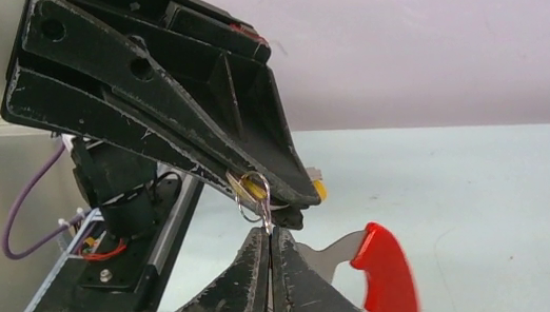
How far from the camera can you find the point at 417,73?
744 mm

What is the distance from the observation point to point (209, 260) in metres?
0.533

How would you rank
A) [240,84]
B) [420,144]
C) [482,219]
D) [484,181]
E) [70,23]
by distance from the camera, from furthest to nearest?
[420,144], [484,181], [482,219], [240,84], [70,23]

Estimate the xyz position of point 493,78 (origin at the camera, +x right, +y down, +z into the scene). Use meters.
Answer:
(0.349, -0.123, 0.731)

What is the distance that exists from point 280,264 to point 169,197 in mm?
540

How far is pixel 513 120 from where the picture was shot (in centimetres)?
76.5

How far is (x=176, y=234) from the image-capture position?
57.8 cm

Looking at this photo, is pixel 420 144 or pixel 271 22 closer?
pixel 420 144

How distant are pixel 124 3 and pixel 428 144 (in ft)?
1.862

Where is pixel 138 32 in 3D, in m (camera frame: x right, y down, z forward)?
(-0.054, -0.049, 0.182)

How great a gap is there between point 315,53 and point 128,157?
37.6cm

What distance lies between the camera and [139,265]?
0.525 meters

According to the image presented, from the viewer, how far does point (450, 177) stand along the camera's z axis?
60.8 centimetres

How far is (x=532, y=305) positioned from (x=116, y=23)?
17.74 inches

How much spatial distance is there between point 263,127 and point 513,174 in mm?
513

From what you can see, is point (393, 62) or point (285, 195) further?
point (393, 62)

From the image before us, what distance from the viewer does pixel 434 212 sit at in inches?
21.85

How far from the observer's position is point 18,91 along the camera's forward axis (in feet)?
0.558

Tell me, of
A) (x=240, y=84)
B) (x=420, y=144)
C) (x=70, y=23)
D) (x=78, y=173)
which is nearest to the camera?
(x=70, y=23)

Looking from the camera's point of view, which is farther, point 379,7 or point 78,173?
point 379,7

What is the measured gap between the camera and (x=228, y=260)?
1.737ft

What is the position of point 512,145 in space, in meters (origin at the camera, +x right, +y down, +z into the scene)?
(0.341, -0.014, 0.651)

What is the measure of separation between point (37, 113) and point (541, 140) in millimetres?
674
